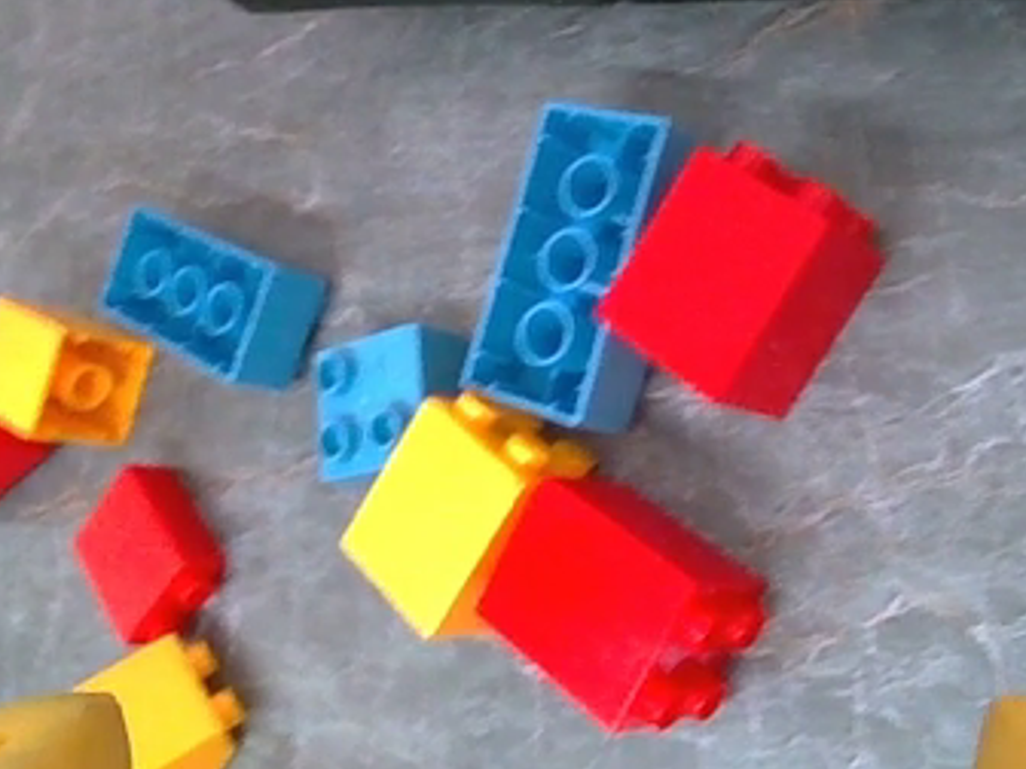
Q1. When the red lego located at x=752, y=270 is moved over to the blue brick located at x=187, y=288, does it end up farther from the camera or closer to it?
1: closer
2: farther
A1. 2

Q2. Is the red lego located at x=752, y=270 on the right-hand or left-hand side of the blue brick located at x=187, y=288 in this picture?
1: left
2: right
A2. 2

Q3. Is the red lego located at x=752, y=270 over 0.03 m wide?
1: No
2: Yes
A3. 2

Q4. Moving the blue lego located at x=603, y=166 toward the blue brick located at x=187, y=288: is that a move to the left or to the right in this view?
1: left
2: right
A4. 1

Q5. Which way does the blue lego located at x=603, y=166 have to go in the picture to reach the blue brick located at x=187, y=288? Up or down?
1: up
2: down
A5. 2

